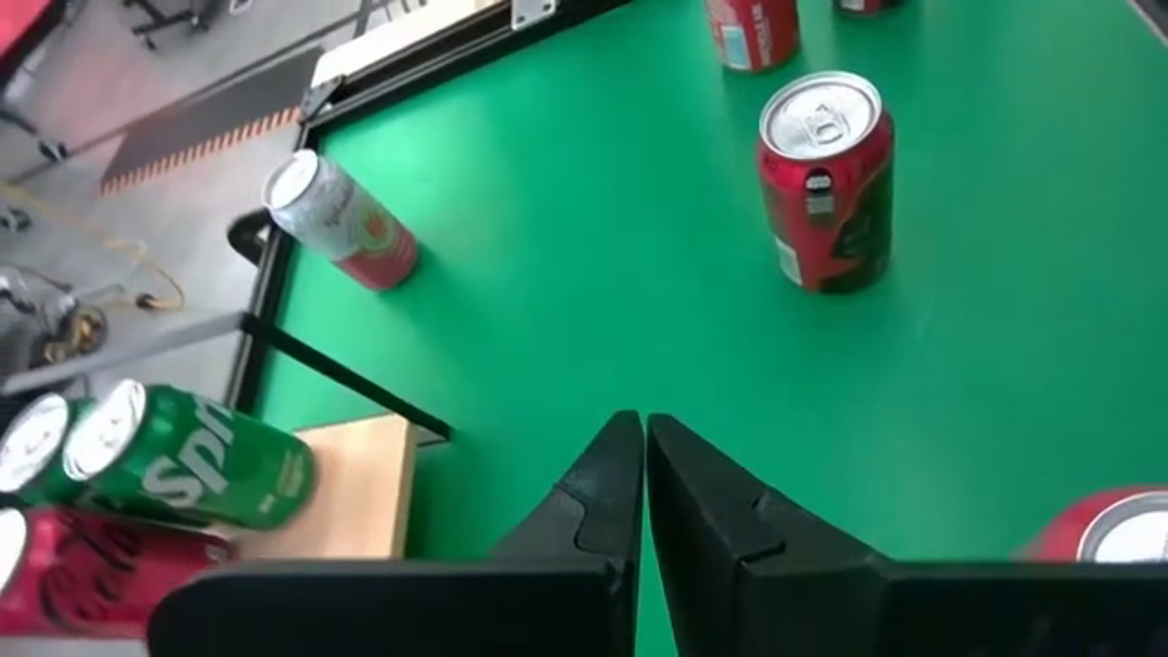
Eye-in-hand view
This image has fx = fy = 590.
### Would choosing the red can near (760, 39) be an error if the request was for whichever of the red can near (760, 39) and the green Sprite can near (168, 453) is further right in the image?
no

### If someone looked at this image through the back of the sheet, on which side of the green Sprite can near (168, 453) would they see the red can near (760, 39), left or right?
left

